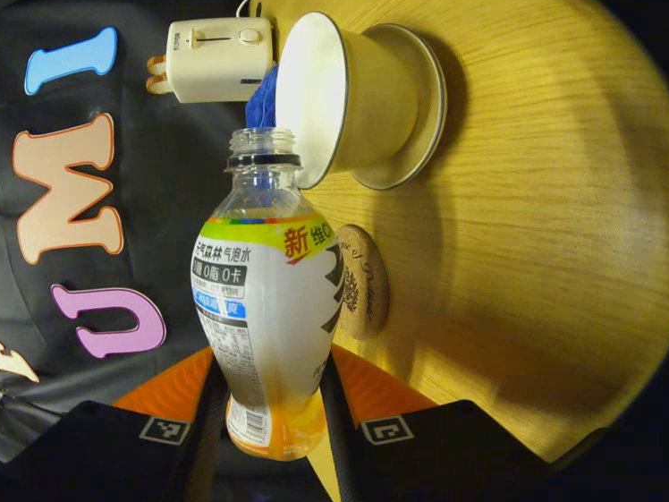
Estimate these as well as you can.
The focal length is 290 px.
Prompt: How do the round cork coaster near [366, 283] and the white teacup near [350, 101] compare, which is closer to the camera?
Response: white teacup

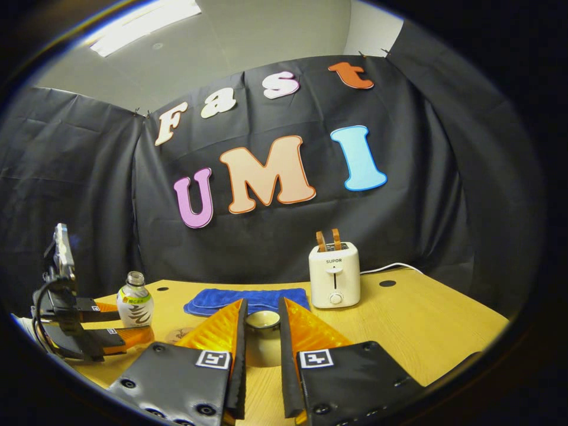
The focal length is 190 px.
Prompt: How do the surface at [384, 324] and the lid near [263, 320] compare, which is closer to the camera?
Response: lid near [263, 320]

